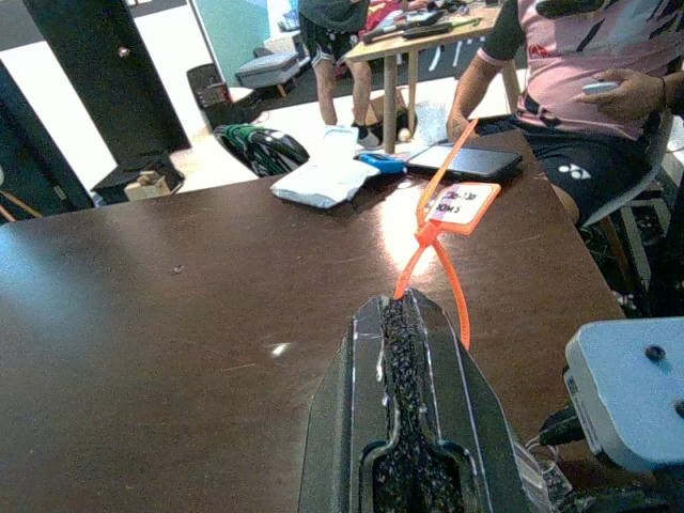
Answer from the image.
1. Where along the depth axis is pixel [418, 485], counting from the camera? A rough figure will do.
0.06 m.
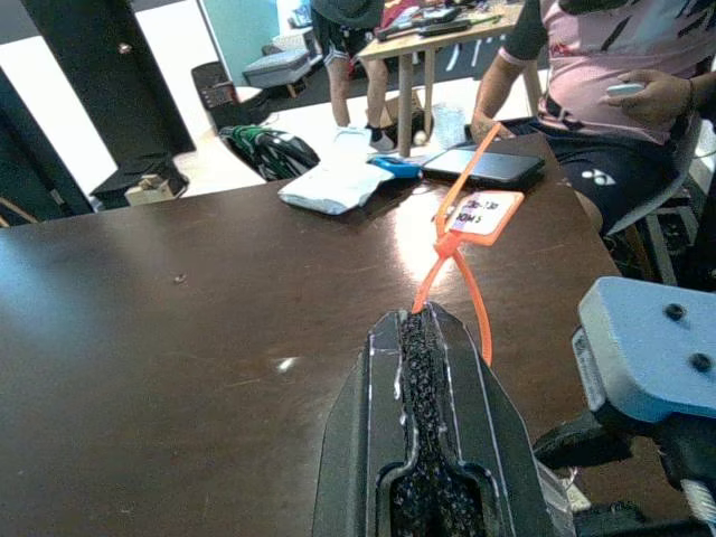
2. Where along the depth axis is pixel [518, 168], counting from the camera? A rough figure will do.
0.54 m.
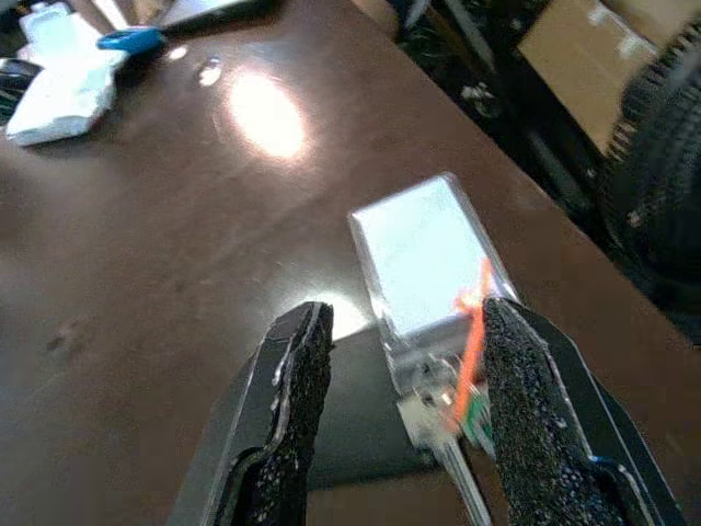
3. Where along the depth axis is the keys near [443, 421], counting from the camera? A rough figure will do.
0.17 m.
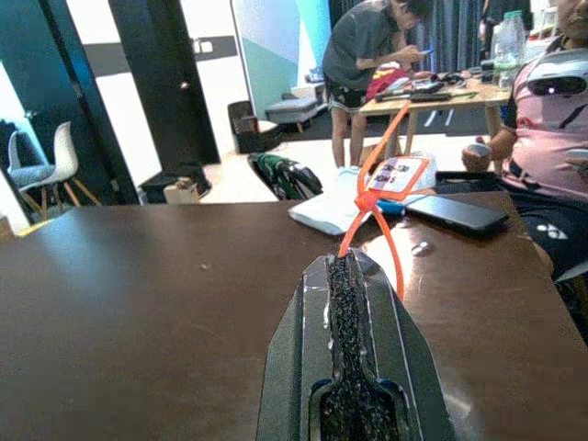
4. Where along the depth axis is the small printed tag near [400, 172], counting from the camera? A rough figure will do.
0.10 m.
